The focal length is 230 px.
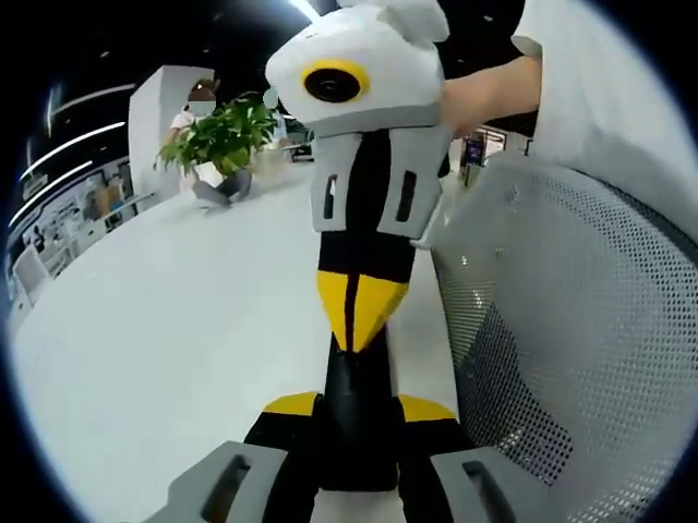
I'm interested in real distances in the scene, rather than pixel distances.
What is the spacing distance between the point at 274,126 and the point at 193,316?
0.617m

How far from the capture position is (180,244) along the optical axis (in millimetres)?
316

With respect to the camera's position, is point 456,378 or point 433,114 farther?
point 456,378

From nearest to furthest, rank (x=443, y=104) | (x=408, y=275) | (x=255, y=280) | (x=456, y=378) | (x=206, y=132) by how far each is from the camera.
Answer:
1. (x=443, y=104)
2. (x=408, y=275)
3. (x=456, y=378)
4. (x=255, y=280)
5. (x=206, y=132)

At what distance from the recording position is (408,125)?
0.095 m

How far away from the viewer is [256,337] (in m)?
0.167

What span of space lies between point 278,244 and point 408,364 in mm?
238

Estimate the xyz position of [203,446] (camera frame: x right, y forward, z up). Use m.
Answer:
(-0.095, 0.087, -0.101)

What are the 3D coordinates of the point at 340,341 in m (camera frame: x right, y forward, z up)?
(-0.012, 0.141, -0.039)

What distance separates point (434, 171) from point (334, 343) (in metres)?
0.123

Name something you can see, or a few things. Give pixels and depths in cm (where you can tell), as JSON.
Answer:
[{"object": "white tabletop", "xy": [164, 327]}, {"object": "black remote control", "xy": [354, 425], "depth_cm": 9.5}, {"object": "potted plant", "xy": [224, 142], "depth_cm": 45.0}]

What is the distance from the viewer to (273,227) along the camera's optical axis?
35.6cm

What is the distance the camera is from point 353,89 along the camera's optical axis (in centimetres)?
7.1

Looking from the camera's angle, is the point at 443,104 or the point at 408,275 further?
the point at 408,275

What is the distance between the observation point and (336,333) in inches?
5.55

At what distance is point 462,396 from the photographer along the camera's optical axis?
13.2 centimetres

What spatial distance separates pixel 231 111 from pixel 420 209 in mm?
674

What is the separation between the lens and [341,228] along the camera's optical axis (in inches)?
5.01
